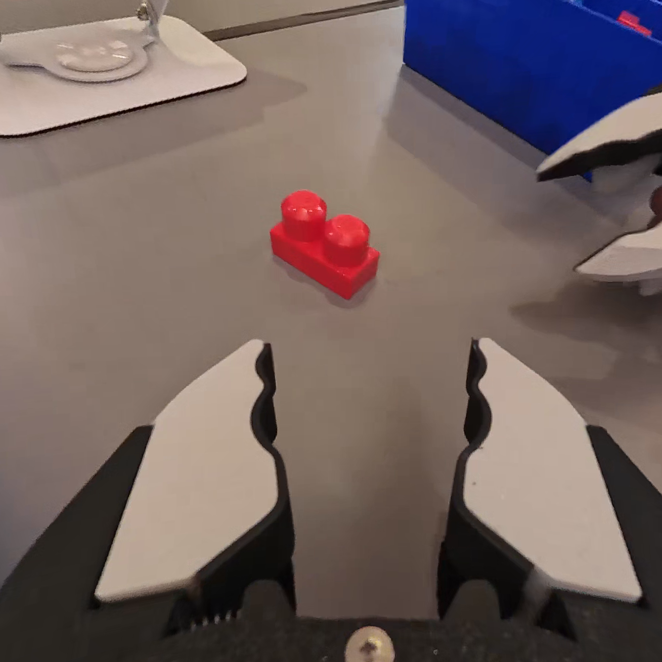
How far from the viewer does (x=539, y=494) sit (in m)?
0.067

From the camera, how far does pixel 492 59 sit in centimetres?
37.8

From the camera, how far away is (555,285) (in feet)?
0.882

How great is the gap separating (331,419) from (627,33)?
0.328 meters

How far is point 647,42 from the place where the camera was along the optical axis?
0.889 feet

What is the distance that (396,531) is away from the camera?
17.0 centimetres

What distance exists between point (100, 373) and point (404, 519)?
0.168m

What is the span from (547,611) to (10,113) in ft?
1.504

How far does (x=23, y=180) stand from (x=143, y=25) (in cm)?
26.5

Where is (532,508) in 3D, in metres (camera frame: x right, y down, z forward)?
(0.036, 0.031, 0.064)

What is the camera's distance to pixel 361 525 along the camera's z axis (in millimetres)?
172

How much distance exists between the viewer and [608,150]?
19.9 cm

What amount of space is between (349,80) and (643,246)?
0.363 meters

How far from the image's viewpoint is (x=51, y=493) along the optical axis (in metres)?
0.183

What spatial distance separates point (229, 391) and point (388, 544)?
0.372 ft

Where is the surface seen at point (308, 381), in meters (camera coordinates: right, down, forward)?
(-0.009, 0.029, 0.219)

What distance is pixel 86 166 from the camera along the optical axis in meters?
0.332

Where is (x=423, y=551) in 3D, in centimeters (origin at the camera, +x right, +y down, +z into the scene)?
(4.2, 9.8, 16.5)
